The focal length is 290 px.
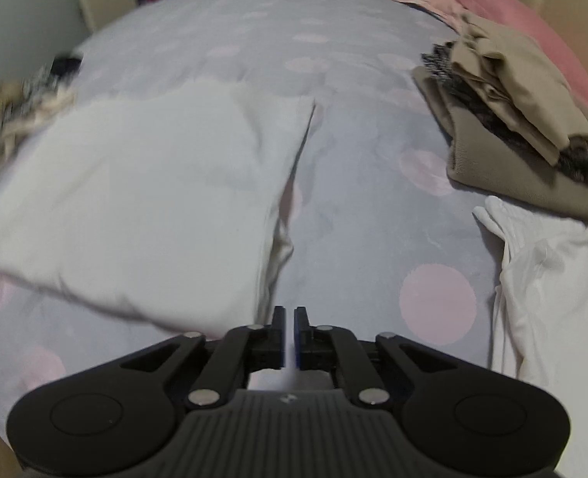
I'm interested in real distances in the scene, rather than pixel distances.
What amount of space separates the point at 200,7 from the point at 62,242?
3.343 feet

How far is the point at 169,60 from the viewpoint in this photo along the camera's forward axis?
1.561ft

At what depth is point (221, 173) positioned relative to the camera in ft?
0.945

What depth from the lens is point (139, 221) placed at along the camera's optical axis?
258 millimetres

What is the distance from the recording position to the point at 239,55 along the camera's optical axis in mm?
459

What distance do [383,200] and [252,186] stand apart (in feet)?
0.415

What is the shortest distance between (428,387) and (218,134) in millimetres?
335

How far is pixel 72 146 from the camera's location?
1.105 feet

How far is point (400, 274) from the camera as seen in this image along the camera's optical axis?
225mm

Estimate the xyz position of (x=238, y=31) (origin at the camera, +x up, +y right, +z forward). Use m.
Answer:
(0.489, -0.129, 0.546)

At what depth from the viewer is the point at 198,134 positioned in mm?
325

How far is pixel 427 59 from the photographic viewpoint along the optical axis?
32.1 cm

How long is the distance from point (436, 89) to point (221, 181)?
32.5 centimetres

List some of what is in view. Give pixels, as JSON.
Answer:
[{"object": "white garment", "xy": [546, 293]}]

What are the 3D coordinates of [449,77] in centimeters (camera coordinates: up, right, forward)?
(19.9, 19.2, 27.8)

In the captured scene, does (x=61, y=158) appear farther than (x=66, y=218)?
Yes

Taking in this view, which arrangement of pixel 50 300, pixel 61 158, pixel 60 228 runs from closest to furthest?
pixel 50 300 < pixel 60 228 < pixel 61 158

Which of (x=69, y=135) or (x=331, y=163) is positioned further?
(x=69, y=135)
